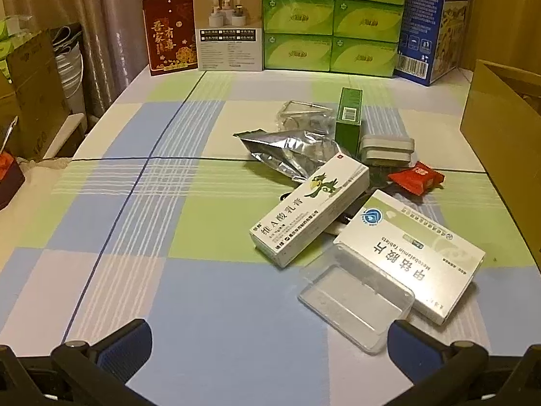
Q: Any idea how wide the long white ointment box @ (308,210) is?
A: 4.5 cm or so.
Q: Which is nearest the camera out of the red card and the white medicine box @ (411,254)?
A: I'd say the white medicine box.
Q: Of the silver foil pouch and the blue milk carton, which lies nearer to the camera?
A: The silver foil pouch.
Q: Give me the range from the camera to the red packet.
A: Its depth is about 38.8 cm.
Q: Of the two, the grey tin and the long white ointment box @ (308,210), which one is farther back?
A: Looks like the grey tin.
